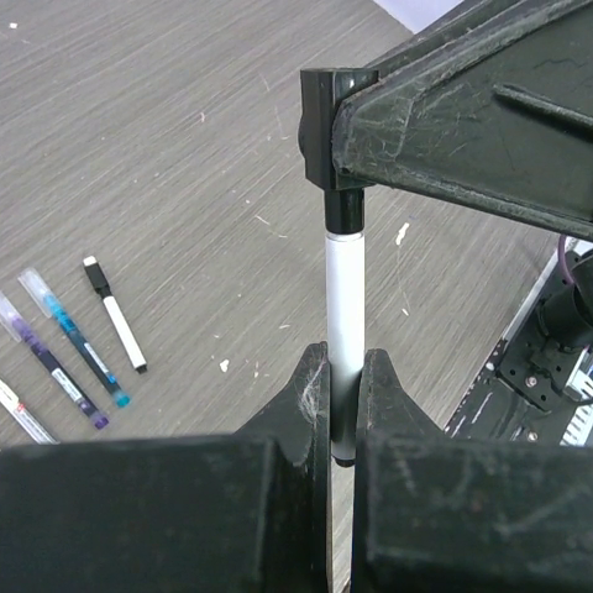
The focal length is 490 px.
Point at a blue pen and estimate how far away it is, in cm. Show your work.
Position in the image: (30, 278)
Edge pixels: (24, 271), (126, 404)
Size in the image = sqrt((126 - 24)^2 + (404 - 271)^2) = 168 px
True size: about 14.3 cm
Distance from the camera = focal length * true size / size in the image = 490 * 14.3 / 168 = 41.7 cm
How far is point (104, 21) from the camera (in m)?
0.527
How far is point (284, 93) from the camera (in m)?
0.558
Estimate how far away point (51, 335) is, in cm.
39.0
